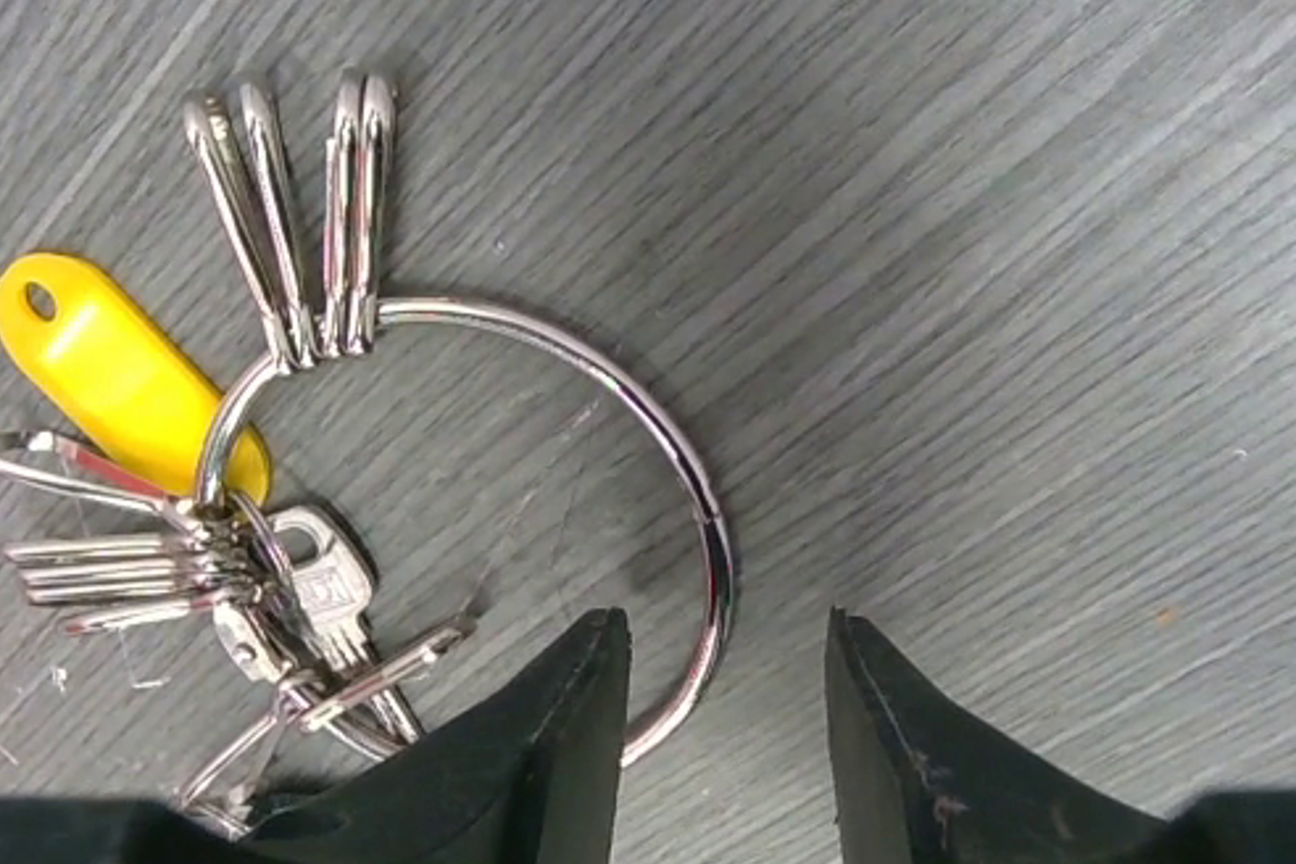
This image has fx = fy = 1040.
If this photo were flipped upside down, would the yellow-tagged key at <72, 327> appear above the bare silver key at <335, 578>? Format: JSON
=> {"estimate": "no"}
If the bare silver key at <335, 578> were turned to face the yellow-tagged key at <72, 327>, would it be facing to the right or left in the photo? Format: JSON
=> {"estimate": "left"}
A box must be placed so both the bare silver key at <335, 578> and the yellow-tagged key at <72, 327> are to its right in the image. Which one should it sit just beside, the bare silver key at <335, 578> or the yellow-tagged key at <72, 327>? Format: JSON
=> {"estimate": "the yellow-tagged key"}
